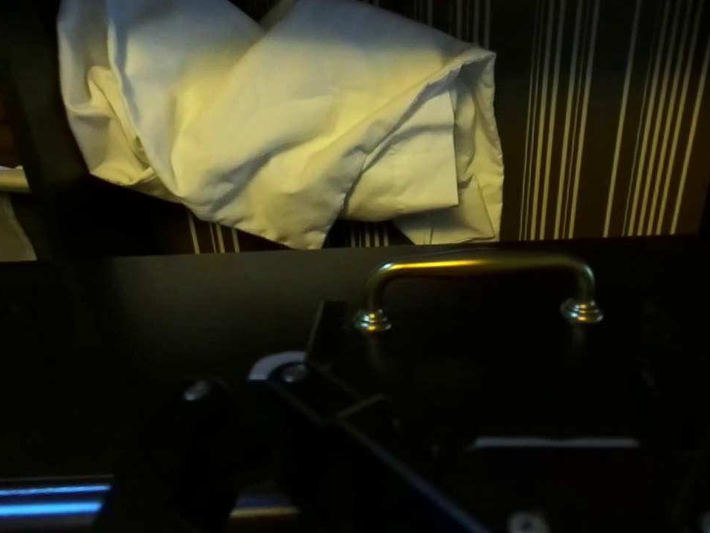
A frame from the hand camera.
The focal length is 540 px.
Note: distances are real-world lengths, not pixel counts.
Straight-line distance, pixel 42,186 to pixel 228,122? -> Approximately 13.1 centimeters
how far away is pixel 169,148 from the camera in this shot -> Approximately 41.6 centimeters
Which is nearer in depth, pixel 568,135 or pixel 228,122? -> Pixel 228,122
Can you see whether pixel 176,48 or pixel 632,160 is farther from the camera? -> Pixel 632,160
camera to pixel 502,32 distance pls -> Approximately 46.4 centimeters
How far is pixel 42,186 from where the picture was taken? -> Approximately 37.5 centimeters
